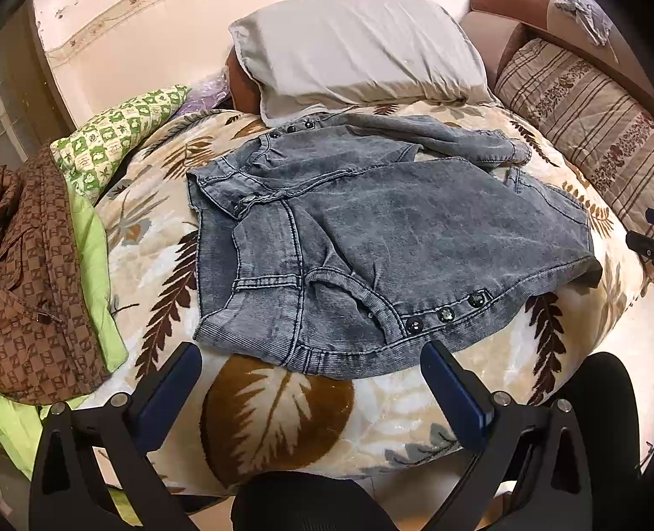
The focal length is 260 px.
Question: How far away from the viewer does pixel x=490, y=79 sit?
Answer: About 57.2 centimetres.

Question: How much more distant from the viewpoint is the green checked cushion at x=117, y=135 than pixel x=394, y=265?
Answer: About 14.2 centimetres.

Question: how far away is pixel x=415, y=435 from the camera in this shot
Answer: About 16.1 centimetres.

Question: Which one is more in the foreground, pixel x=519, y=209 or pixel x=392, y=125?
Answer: Pixel x=519, y=209.

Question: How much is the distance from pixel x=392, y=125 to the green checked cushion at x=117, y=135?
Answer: About 54.9 centimetres.

